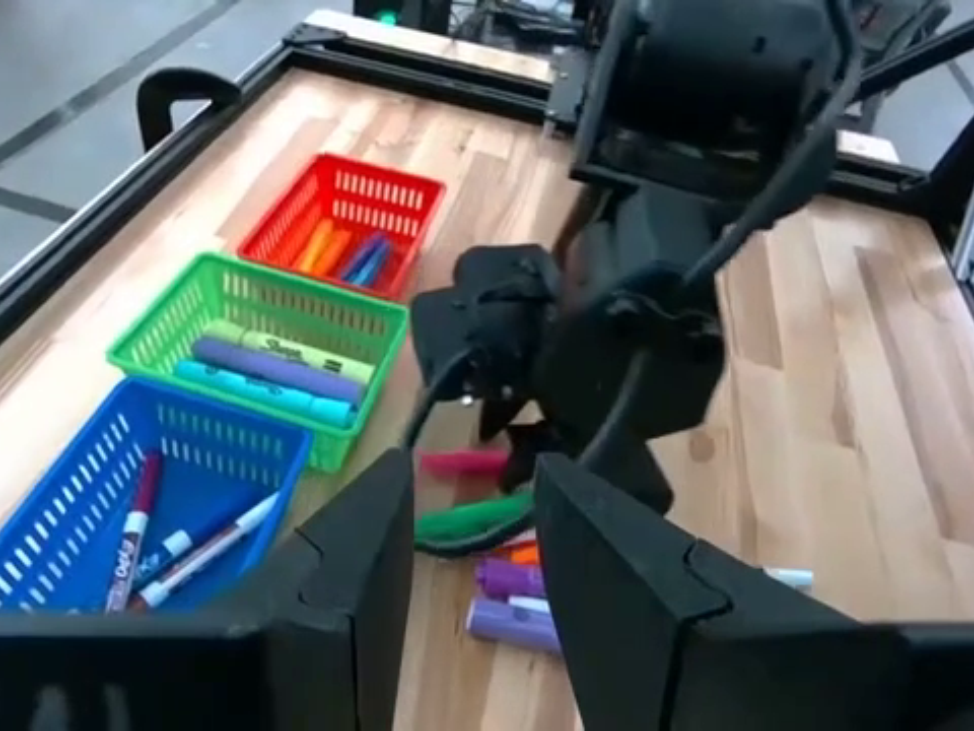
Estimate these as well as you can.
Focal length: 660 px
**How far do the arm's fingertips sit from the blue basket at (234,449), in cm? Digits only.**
28.8

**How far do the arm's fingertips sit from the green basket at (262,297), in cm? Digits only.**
36.3

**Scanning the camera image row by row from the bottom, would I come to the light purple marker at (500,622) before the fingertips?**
yes

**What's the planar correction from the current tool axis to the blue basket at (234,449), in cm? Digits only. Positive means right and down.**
-11.9, 11.3

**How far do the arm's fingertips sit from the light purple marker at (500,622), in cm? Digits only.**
25.4

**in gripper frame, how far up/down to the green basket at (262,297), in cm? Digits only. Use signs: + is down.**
5.0

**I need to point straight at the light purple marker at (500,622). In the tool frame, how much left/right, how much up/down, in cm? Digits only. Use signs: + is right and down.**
2.7, 18.0

